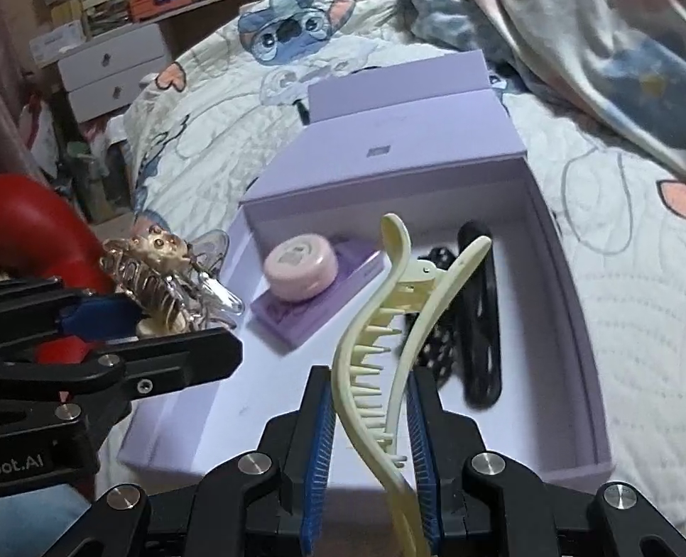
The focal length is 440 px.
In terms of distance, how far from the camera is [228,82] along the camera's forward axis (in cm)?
64.4

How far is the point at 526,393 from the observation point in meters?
0.207

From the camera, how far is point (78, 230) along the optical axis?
79.1cm

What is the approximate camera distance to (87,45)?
114.9cm

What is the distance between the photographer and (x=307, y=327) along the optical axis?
0.282 m

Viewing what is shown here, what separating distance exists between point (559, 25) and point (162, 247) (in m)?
0.493

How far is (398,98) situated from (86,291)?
42.3 centimetres

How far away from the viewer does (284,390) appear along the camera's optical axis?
0.260m

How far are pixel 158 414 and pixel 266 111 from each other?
46.7 centimetres

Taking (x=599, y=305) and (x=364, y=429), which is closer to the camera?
(x=364, y=429)

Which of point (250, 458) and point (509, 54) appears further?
point (509, 54)

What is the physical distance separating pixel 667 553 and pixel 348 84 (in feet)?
1.755

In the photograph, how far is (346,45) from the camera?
2.277 feet

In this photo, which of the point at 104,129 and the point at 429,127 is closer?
the point at 429,127

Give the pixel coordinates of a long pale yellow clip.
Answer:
(380, 346)

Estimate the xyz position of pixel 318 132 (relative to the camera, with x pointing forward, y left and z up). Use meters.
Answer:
(0.455, 0.028, 0.158)

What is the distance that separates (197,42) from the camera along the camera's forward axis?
4.861ft

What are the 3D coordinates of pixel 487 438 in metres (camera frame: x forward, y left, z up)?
(0.197, -0.070, -0.080)

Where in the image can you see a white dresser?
[111, 78]
